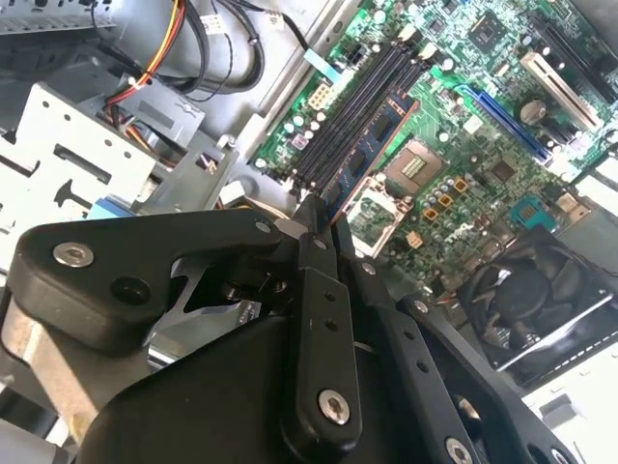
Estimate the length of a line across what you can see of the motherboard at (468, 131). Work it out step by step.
Real size ≈ 25.3 cm
Edge pixels: (341, 39), (585, 215)
Size in the image = √((585 − 341)² + (215 − 39)²) = 301 px
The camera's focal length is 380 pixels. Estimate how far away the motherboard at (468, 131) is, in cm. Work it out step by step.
Distance = focal length × real size ÷ size in the image = 380 × 25.3 ÷ 301 = 31.9 cm
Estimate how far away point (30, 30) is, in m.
0.206
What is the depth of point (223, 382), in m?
0.066
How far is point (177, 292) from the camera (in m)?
0.091
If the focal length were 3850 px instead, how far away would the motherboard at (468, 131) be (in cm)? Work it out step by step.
Distance = focal length × real size ÷ size in the image = 3850 × 25.3 ÷ 301 = 323.6 cm
